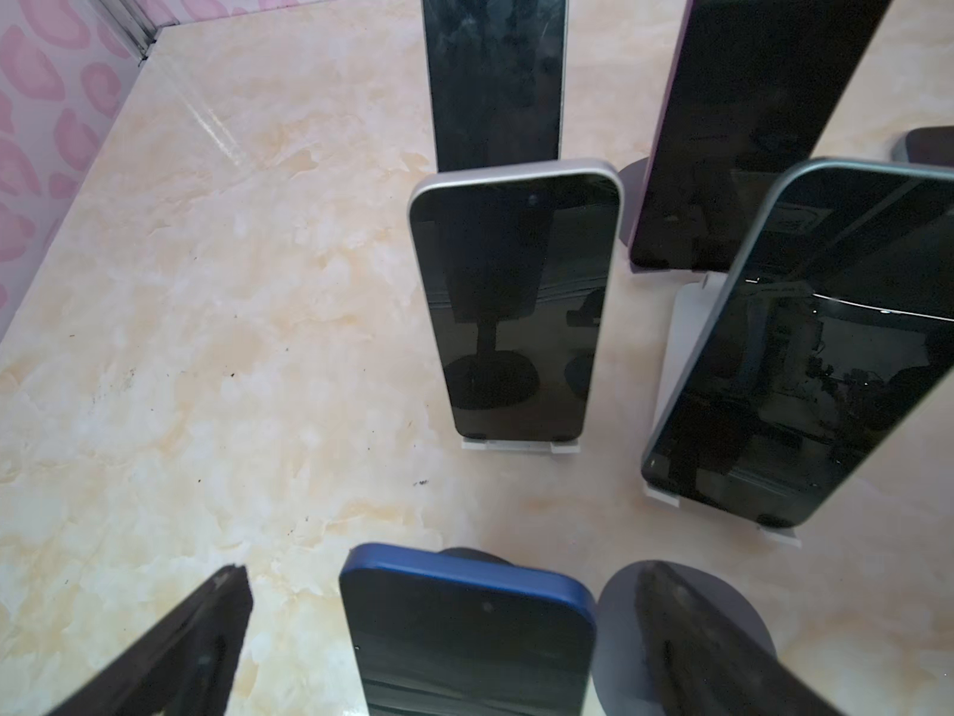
(1) Measuring the gap starting at the gripper and ending at the teal phone at pixel 825,346, which direction would the ruler point, from the camera's view, left or right?
Solution: Right.
(2) If paint floods the photo upward from the bottom, does the blue phone at pixel 465,639 stay clear of it longer than the purple phone at pixel 739,124?
Solution: No.
(3) Would the camera flash's light be stronger by the time it reached the dark phone at pixel 495,81 than at the teal phone at pixel 825,346?
Solution: No.
(4) For which would a laser rangefinder at the camera measure a longer light flight time: the blue phone at pixel 465,639 or the purple phone at pixel 739,124?
Solution: The purple phone.
(5) If this photo were flipped horizontally, which side of the blue phone at pixel 465,639 would the purple phone at pixel 739,124 appear on, left or right?
Solution: Left.
(6) Would a small pan to the left move the purple phone at pixel 739,124 closer to the edge of the picture?
Solution: Yes.
